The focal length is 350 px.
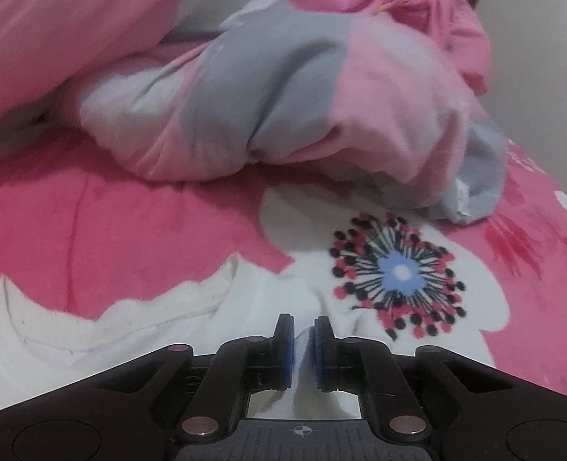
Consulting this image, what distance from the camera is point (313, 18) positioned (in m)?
0.215

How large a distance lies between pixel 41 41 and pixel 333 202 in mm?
275

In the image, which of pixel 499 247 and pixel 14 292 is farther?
pixel 499 247

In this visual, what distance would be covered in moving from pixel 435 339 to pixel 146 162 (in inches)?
10.09

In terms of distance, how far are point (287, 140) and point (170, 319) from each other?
133mm

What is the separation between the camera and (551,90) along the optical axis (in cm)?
105.1

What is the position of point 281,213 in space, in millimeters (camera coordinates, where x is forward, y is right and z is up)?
(285, -1, 14)

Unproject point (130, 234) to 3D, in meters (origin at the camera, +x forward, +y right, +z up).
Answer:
(0.236, -0.110, -0.002)

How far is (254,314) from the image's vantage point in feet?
0.621

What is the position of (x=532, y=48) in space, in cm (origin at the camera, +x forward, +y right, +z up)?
(108.5, 105.9, 80.7)

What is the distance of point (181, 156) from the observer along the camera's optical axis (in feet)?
0.824

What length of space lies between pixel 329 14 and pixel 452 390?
0.807 ft

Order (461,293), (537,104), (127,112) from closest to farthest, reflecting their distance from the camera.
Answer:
(127,112), (461,293), (537,104)

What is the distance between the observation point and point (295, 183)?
314 mm

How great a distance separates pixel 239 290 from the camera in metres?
0.206

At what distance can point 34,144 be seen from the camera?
0.276 metres

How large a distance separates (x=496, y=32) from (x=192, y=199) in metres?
1.705

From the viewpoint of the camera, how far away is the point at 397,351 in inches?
8.65

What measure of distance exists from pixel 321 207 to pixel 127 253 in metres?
0.163

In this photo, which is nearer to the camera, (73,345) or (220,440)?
(220,440)

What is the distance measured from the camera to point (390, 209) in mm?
323

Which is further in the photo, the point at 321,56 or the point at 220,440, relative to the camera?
the point at 321,56

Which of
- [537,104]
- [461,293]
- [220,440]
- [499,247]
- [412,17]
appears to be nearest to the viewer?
[220,440]
